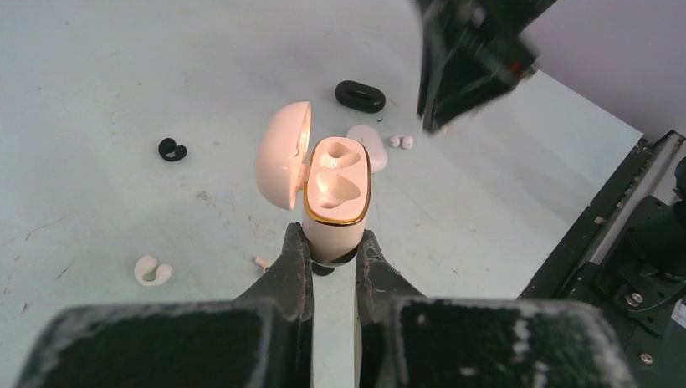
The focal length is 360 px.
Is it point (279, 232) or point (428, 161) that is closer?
point (279, 232)

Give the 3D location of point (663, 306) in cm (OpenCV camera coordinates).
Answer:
(31.6, 11.1, 34.9)

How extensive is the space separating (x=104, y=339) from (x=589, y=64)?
0.772 metres

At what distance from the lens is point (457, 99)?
28.0 centimetres

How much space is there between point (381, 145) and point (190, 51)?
29.6cm

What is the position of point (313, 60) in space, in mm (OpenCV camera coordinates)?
(-43, -194, 522)

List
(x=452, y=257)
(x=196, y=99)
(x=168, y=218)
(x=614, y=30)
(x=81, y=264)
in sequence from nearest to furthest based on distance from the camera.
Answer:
1. (x=81, y=264)
2. (x=168, y=218)
3. (x=452, y=257)
4. (x=196, y=99)
5. (x=614, y=30)

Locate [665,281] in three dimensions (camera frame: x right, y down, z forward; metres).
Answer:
(0.334, 0.091, 0.367)

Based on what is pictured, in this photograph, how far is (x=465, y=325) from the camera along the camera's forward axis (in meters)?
0.033

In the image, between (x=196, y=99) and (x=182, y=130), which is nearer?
(x=182, y=130)

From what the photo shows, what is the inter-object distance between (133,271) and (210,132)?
0.172 meters

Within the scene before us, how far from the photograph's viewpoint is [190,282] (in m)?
0.294

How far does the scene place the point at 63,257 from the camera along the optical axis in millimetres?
287

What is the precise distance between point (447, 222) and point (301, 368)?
0.341 metres

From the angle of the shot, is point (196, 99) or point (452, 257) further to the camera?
point (196, 99)

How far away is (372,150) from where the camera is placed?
39.6cm

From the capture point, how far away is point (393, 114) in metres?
0.477

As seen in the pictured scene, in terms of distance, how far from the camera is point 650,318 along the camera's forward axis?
1.114 ft

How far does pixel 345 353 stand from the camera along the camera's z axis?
0.922 feet

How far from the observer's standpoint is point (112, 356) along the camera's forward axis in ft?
0.104

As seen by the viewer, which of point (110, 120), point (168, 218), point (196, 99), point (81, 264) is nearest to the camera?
point (81, 264)

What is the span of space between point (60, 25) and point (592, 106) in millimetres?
798

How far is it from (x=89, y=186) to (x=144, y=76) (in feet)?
0.565
